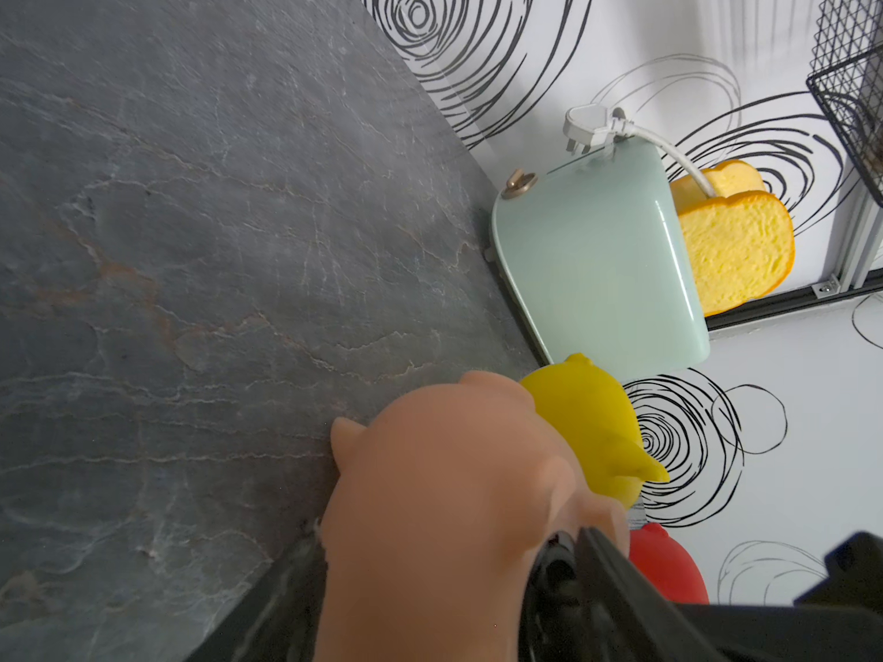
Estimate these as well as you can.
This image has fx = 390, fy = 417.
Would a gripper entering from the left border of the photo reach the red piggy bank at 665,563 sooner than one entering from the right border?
no
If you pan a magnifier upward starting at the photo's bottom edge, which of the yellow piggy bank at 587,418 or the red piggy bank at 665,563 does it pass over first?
the red piggy bank
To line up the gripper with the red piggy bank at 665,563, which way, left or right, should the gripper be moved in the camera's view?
right
